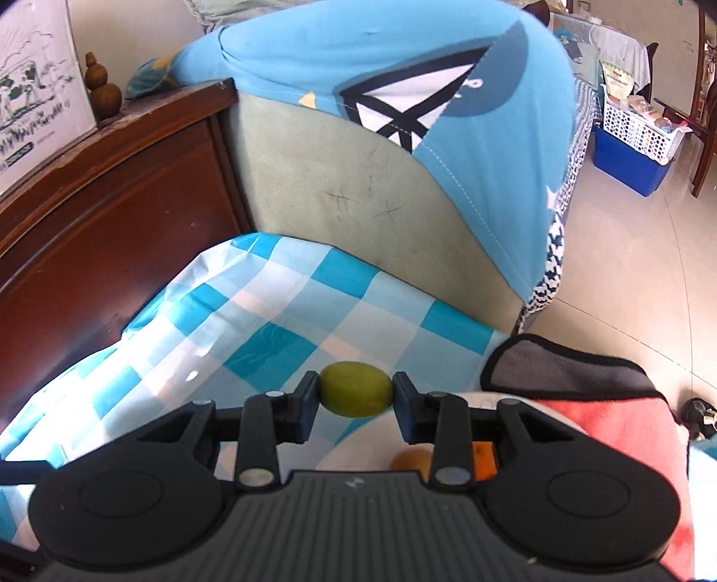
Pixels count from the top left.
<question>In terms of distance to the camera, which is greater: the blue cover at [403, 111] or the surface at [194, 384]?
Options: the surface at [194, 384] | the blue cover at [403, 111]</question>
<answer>the surface at [194, 384]</answer>
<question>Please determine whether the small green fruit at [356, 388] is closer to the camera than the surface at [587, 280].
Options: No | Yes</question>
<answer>Yes</answer>
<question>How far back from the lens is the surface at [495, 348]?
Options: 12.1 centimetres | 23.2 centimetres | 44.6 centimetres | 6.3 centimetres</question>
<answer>23.2 centimetres</answer>
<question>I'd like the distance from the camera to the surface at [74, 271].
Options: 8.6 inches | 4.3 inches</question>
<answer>8.6 inches</answer>
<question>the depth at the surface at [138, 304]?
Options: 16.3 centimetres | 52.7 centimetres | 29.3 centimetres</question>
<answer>29.3 centimetres</answer>
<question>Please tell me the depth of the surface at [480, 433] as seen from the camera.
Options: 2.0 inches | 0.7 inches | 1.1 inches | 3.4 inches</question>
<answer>3.4 inches</answer>
